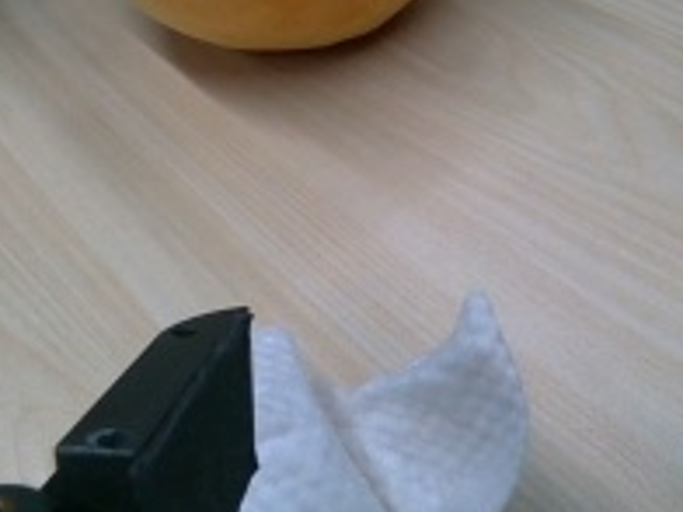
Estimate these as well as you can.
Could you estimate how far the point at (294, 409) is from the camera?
12.6 cm

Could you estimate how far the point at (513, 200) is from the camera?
20.5 cm

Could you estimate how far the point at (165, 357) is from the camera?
8.6 cm

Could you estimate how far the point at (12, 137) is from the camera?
25.9 cm

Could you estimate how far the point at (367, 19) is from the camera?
24.3 cm

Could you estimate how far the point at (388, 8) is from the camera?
24.4 cm

